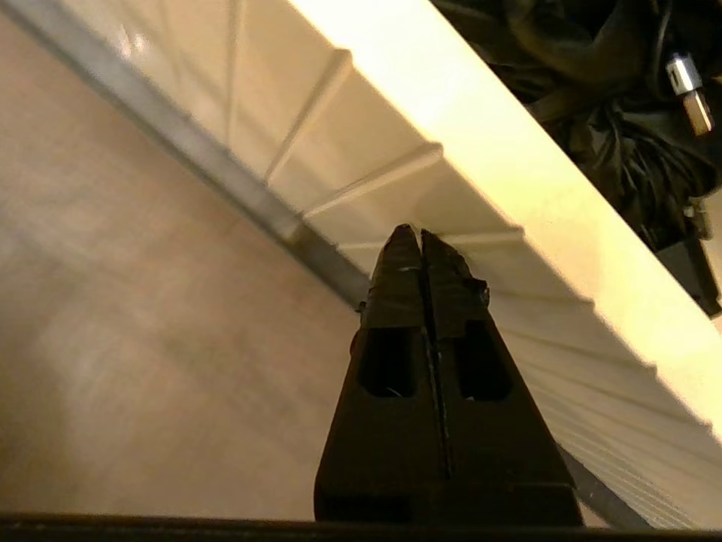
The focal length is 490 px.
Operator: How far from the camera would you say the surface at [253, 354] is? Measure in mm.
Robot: 490
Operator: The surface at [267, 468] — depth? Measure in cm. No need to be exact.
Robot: 50
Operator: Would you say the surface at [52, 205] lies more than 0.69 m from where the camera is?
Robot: no
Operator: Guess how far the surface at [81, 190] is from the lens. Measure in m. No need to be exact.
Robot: 0.44
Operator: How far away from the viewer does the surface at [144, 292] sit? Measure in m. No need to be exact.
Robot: 0.46
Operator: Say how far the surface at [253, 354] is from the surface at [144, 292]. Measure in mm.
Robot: 119
